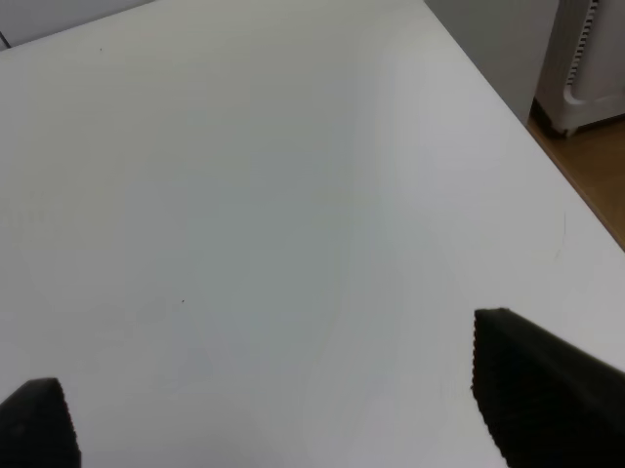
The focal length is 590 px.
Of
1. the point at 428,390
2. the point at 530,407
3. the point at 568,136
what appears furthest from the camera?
the point at 568,136

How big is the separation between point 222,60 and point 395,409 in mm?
358

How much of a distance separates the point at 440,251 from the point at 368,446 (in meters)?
0.13

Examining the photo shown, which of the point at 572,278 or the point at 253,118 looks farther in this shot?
the point at 253,118

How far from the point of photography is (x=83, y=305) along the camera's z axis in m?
0.37

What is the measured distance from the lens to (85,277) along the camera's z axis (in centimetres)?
38.5

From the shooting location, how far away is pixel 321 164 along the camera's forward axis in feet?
1.42

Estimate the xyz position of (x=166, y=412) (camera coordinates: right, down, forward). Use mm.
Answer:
(-79, 95, 319)

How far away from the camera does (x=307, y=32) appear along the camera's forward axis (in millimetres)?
547

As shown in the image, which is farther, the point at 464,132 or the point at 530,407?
the point at 464,132

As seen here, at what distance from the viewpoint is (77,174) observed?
45.4cm

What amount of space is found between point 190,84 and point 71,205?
0.506 feet

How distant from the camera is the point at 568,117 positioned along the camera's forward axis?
51.25 inches

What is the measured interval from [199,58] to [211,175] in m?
0.16

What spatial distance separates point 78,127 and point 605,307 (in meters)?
0.41

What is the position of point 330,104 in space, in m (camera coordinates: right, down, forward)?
(0.013, -0.104, 0.475)

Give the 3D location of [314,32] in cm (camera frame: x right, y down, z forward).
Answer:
(0.0, -18.5, 54.6)

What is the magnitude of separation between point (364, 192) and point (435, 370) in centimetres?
13.9

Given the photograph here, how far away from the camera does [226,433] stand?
308mm

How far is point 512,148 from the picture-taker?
1.383ft

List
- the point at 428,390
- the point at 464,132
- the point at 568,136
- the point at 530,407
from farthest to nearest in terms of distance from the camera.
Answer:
the point at 568,136
the point at 464,132
the point at 428,390
the point at 530,407

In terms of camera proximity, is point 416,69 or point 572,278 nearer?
point 572,278

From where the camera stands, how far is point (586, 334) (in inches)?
12.72
